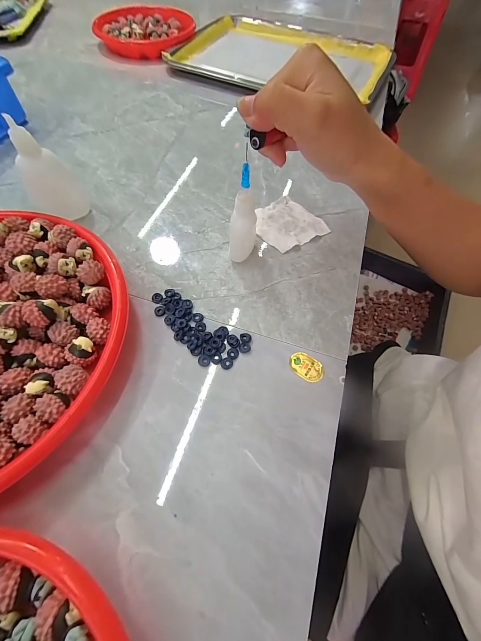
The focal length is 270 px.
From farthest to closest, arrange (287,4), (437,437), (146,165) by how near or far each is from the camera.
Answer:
(287,4), (146,165), (437,437)

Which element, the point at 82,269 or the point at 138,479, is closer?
the point at 138,479

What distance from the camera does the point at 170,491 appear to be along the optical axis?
0.170 meters

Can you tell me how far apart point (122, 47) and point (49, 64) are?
0.408 ft

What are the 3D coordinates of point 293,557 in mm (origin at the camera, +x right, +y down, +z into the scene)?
(31, 138, 157)

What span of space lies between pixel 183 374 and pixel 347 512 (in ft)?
1.432

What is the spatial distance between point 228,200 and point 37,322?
218 mm

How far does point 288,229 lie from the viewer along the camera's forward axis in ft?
0.911

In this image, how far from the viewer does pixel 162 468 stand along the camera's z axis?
0.579 ft

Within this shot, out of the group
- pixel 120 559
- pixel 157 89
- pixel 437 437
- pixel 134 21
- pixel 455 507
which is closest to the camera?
pixel 120 559

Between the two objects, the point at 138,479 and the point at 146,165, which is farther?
the point at 146,165

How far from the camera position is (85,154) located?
0.334 meters

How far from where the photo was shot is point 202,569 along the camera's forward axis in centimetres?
15.4

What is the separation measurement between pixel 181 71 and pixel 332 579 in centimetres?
80.7

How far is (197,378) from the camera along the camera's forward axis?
0.205 metres

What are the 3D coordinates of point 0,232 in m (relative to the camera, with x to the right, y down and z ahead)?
(-0.193, -0.071, 0.218)

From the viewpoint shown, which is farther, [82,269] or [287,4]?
[287,4]

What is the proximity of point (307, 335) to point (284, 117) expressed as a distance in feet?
0.500

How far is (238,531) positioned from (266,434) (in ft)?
0.187

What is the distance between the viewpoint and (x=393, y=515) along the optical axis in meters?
0.262

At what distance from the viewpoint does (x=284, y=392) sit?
0.201 metres

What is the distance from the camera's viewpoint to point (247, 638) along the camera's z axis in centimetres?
14.2

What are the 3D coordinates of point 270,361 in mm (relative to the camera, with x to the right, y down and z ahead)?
(24, 33, 213)
